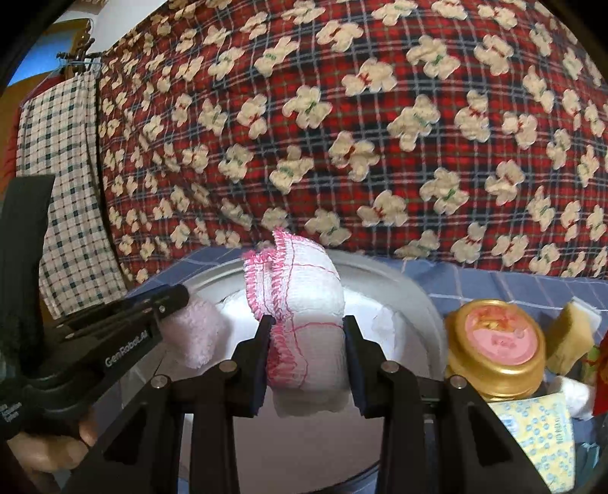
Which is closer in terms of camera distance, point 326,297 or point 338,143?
point 326,297

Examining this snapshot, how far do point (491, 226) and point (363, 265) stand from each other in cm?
24.3

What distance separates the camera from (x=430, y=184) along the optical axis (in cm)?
29.5

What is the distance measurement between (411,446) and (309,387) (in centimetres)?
5.2

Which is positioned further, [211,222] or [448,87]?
[211,222]

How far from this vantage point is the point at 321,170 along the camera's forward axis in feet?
1.124

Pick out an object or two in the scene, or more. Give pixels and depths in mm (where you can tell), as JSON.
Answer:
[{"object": "yellow sponge", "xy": [574, 331]}, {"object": "basin", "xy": [410, 293], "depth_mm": 199}, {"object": "gold-lidded jar", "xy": [498, 353]}, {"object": "dotted packet", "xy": [540, 437]}]

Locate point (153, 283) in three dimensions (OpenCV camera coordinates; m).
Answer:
(-0.301, 0.043, 0.388)

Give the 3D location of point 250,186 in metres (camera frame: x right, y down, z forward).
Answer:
(-0.101, -0.135, 0.397)

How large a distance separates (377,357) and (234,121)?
41.5 centimetres

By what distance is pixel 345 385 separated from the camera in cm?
9.0

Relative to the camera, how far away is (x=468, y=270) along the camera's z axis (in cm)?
32.0

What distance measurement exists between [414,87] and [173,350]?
1.344ft

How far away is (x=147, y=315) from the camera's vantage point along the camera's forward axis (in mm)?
99

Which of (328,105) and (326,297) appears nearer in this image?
(326,297)

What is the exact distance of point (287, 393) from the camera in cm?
8.9

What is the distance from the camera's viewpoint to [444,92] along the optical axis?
21.5 cm

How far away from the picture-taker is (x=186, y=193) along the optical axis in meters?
0.504
